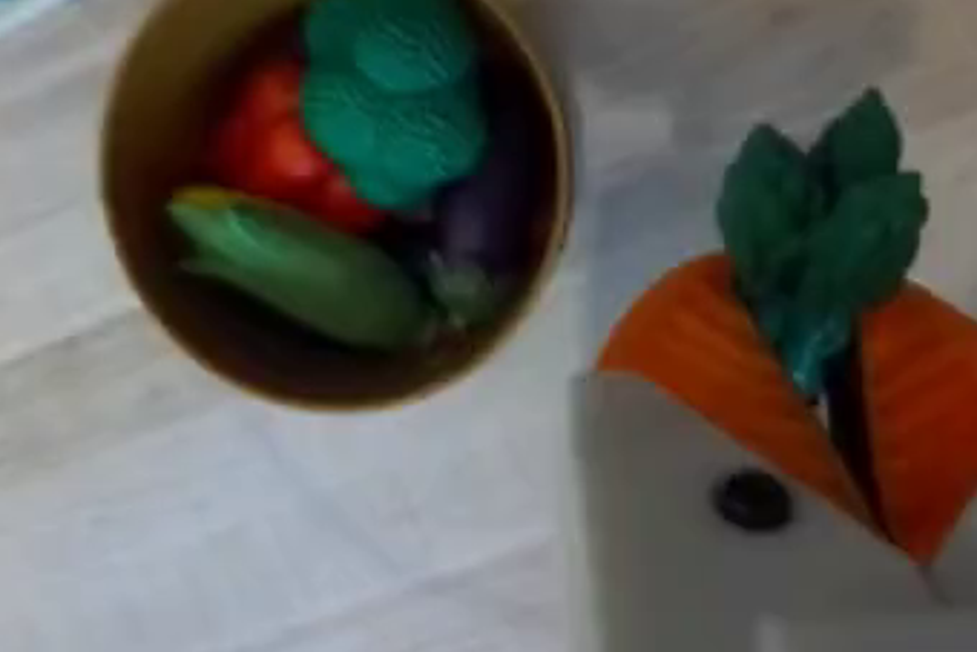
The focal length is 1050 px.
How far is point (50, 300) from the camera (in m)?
0.42
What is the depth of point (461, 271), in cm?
33.1
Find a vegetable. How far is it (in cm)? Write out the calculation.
Pixel: (320, 274)
Opposite edges: (171, 209), (432, 328)
Size in the image = √((432 − 171)² + (328 − 209)²) = 287 px
Physical size ≈ 9.0 cm
Depth = focal length × physical size ÷ size in the image = 1050 × 9.0 ÷ 287 = 32.9 cm
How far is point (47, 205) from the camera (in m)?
0.41
